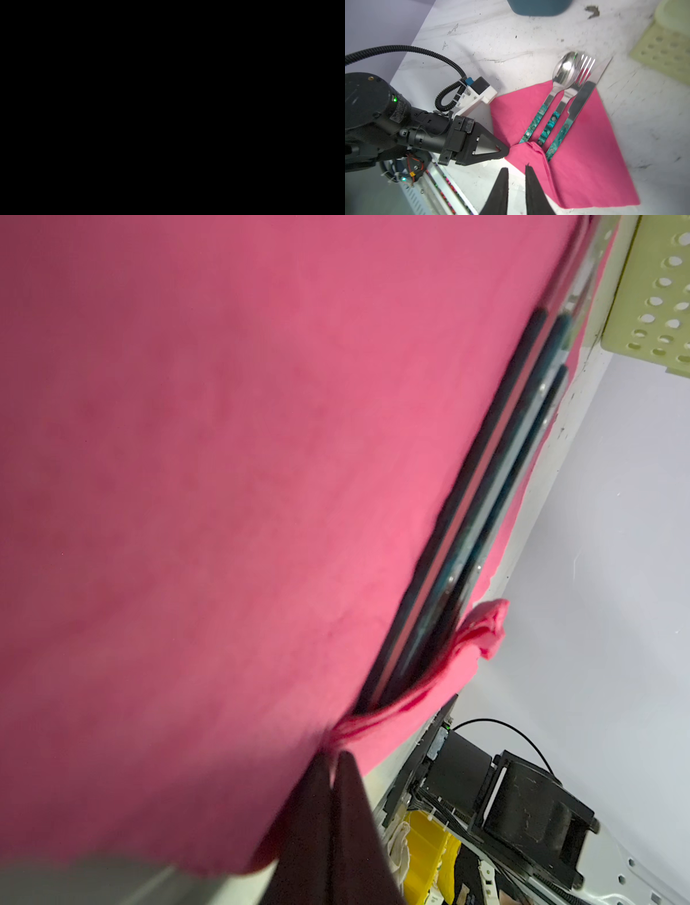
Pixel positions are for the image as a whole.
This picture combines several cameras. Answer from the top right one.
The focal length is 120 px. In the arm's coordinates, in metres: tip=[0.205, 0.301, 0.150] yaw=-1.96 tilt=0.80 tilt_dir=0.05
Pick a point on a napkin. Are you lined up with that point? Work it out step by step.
Napkin: at (587, 148)
Going straight down, the gripper lands at: (541, 153)
Gap right in the image ≈ 0.069 m
Gap up in the image ≈ 0.007 m
Image right, in the arm's axes = (cos(yaw), sin(yaw)) = (cos(-1.96), sin(-1.96)) = (-0.379, -0.925)
Image up, in the arm's axes = (-sin(yaw), cos(yaw)) = (0.925, -0.379)
Move = gap right * image right + gap up * image up = 0.069 * (-0.379, -0.925) + 0.007 * (0.925, -0.379) = (-0.020, -0.066) m
New position = tip + move = (0.205, 0.301) + (-0.020, -0.066) = (0.185, 0.235) m
Length of the move = sqrt((-0.020)^2 + (-0.066)^2) = 0.069 m
Lined up (within 0.02 m)? 0.069 >= 0.02, so no
